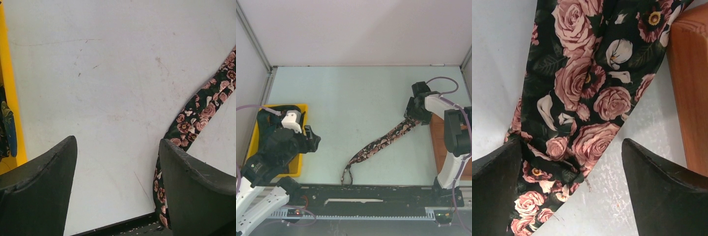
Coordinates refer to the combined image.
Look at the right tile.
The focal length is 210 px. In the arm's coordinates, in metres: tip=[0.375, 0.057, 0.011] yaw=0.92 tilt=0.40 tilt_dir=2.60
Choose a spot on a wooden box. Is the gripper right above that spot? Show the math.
Wooden box: at (700, 98)
Where the gripper would land: (570, 141)
Error right in the picture ~ 0.063 m
Error up in the picture ~ 0.048 m
Picture right, in the arm's axes = (cos(yaw), sin(yaw)) = (cos(0.92), sin(0.92)) = (0.606, 0.796)
Picture up, in the arm's axes = (-sin(yaw), cos(yaw)) = (-0.796, 0.606)
Move = error right * picture right + error up * picture up = 0.063 * (0.606, 0.796) + 0.048 * (-0.796, 0.606) = (0.000, 0.079) m
Goal = tip + move = (0.375, 0.057) + (0.000, 0.079) = (0.375, 0.136) m
Length of the move = sqrt(0.000**2 + 0.079**2) = 0.079 m
Lined up (within 0.02 m)? 0.079 >= 0.02, so no
